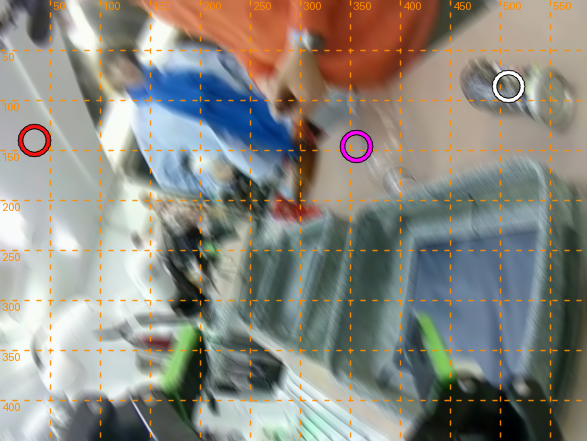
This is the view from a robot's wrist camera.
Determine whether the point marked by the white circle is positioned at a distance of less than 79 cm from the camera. Yes.
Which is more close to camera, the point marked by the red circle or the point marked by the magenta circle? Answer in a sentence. When the point marked by the red circle and the point marked by the magenta circle are compared by distance to the camera, the closer is the point marked by the magenta circle.
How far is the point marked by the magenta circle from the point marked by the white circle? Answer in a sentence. Measured in 3D, the distance from the point marked by the magenta circle to the point marked by the white circle is 47.3 cm.
